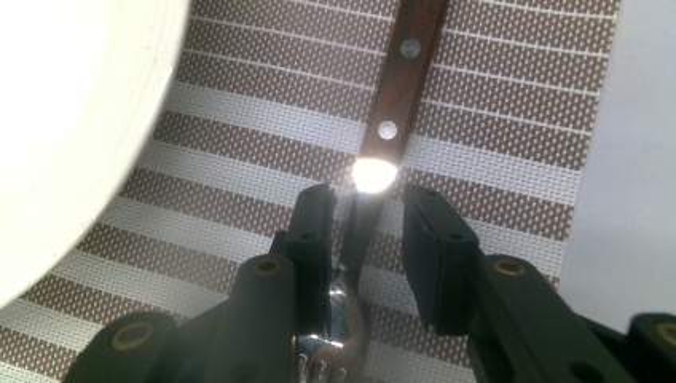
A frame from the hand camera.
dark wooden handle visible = 1
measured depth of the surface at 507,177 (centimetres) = 10.9
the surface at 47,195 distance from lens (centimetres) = 9.5
